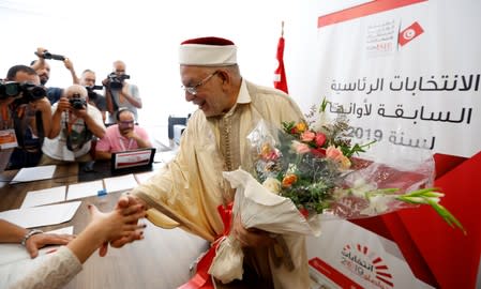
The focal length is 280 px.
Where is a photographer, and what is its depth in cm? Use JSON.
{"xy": [72, 128], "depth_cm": 202.9}
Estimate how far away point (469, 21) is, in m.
1.146
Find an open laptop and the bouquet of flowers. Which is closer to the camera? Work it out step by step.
Open laptop: at (132, 161), depth ≈ 192.0 cm
Bouquet of flowers: at (316, 185), depth ≈ 73.7 cm
Comparison: 73.7 < 192.0
Answer: bouquet of flowers
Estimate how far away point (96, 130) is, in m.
2.079
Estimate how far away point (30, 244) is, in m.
0.997
